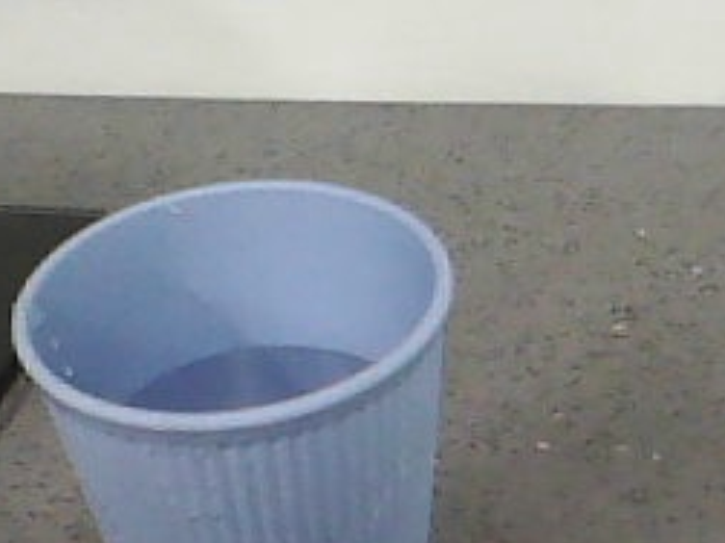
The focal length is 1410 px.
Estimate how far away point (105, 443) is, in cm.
24.3
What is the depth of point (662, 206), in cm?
47.7
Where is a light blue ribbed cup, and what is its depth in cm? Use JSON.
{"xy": [194, 330], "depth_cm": 30.5}
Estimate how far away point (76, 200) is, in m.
0.516
